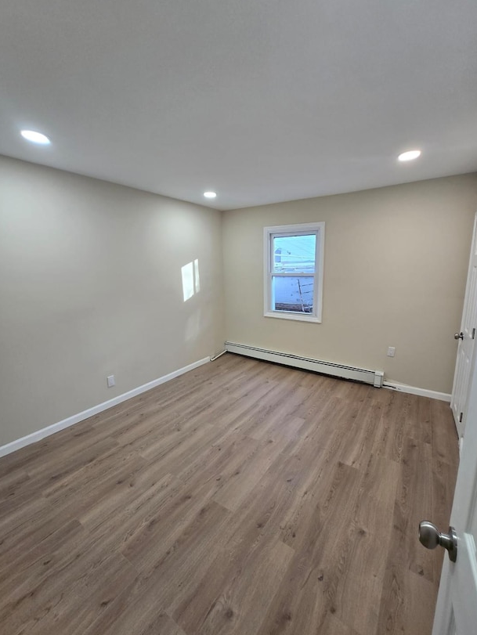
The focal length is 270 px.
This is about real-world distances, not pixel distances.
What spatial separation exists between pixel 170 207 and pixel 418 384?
373cm

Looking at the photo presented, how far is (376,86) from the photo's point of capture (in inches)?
50.8

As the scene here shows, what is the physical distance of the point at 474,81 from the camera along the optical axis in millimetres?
1254

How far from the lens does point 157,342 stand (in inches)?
138

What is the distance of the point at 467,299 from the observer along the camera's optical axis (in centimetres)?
257

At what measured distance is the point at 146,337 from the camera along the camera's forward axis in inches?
132

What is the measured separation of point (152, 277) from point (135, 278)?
0.78ft

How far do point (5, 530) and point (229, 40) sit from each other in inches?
111

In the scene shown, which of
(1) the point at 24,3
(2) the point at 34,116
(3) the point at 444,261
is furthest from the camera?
(3) the point at 444,261

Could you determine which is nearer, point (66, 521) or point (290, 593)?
point (290, 593)

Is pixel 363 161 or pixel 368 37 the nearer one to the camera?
pixel 368 37

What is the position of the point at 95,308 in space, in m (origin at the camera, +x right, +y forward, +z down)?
(-1.50, 2.82, -0.10)

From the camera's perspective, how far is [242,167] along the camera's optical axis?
7.80 ft

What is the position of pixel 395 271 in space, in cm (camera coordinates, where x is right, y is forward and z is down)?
(182, 307, -54)

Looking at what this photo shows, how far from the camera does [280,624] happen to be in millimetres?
1171

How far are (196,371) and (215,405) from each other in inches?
42.0

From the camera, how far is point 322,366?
3.71 meters

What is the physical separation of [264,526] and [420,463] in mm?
1366

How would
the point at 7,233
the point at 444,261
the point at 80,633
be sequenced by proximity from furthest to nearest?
the point at 444,261
the point at 7,233
the point at 80,633

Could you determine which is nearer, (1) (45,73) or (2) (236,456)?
(1) (45,73)

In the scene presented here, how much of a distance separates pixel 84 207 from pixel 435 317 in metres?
3.84

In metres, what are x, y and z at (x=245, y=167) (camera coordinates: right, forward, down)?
(0.07, 2.40, -1.35)

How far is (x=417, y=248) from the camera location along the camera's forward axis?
291 cm
